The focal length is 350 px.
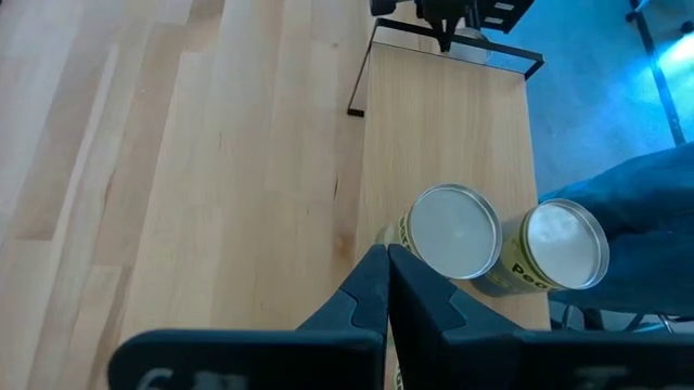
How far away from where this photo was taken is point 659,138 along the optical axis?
1807 mm

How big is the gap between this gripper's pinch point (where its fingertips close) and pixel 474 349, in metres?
0.064

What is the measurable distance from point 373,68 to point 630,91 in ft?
7.081

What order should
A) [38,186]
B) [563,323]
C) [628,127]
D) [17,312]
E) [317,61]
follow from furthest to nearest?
1. [628,127]
2. [563,323]
3. [317,61]
4. [38,186]
5. [17,312]

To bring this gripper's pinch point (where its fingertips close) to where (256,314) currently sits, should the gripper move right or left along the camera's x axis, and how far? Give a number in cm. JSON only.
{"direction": "left", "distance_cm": 12.4}

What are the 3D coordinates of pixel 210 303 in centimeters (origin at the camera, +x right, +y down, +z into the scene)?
(-16.7, 12.6, 41.8)

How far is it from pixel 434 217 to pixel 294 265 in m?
0.254

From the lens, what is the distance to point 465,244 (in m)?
0.245

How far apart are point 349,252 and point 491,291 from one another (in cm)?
19.9

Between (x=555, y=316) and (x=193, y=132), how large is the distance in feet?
4.454

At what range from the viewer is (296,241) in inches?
18.22

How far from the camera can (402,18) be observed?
2.035ft

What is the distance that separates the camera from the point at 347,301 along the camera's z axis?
0.069 metres

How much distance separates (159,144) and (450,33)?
0.394 meters

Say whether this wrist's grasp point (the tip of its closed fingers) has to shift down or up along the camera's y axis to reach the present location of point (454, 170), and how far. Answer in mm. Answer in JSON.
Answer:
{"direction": "up", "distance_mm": 49}

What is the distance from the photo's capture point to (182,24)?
53.4cm

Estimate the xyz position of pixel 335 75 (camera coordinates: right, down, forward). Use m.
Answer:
(-0.023, -0.197, 0.560)

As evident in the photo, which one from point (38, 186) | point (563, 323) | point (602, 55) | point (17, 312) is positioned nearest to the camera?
point (17, 312)

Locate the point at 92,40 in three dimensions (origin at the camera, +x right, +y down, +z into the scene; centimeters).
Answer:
(-36.8, -22.6, 49.6)

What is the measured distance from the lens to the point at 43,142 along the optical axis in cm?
43.9

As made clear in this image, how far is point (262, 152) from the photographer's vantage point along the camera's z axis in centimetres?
49.3

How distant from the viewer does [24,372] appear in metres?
0.363

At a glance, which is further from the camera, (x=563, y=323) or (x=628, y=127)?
(x=628, y=127)

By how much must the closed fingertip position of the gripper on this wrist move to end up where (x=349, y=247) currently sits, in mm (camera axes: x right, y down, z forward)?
(-11, 47, 365)

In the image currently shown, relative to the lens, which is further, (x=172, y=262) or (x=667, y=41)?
(x=667, y=41)

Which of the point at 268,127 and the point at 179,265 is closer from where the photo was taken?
the point at 179,265

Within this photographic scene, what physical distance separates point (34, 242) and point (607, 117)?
2235mm
